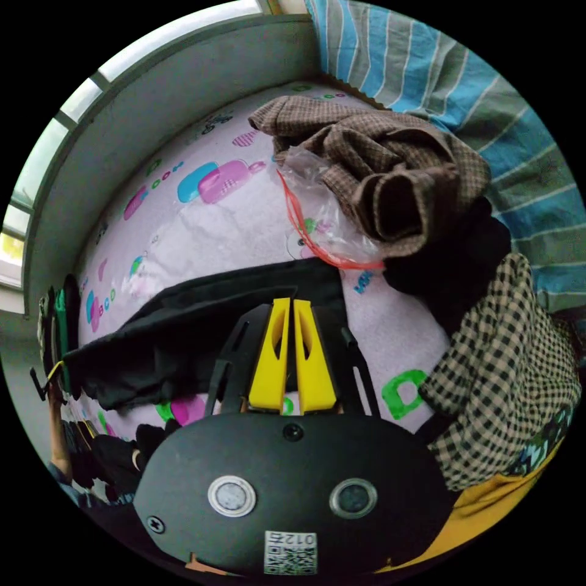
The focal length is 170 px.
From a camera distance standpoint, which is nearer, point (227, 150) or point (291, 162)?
point (291, 162)

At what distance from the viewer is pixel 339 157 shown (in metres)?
0.20

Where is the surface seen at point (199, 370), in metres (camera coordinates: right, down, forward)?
(-0.173, 0.132, 0.269)

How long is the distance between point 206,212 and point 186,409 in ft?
1.38

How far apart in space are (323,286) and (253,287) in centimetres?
11.1

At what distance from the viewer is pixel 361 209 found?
150 mm

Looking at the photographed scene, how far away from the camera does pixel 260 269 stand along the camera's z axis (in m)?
0.27

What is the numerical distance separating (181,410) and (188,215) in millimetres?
432

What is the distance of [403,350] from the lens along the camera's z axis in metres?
0.23

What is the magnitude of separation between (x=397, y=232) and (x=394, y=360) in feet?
0.61

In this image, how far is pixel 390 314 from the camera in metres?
0.24

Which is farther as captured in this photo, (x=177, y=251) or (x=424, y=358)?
(x=177, y=251)

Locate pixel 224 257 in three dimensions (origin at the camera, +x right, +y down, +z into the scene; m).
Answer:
(-0.127, -0.074, 0.292)

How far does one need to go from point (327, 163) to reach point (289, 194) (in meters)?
0.08

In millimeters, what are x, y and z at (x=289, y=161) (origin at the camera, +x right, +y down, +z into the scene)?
(-7, -233, 237)

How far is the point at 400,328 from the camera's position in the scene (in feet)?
0.77

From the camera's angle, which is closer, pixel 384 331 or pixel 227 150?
pixel 384 331

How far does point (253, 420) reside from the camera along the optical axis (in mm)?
46

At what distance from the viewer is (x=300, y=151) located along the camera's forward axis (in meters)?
0.21

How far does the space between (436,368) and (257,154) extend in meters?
0.57

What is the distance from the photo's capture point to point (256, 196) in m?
0.30
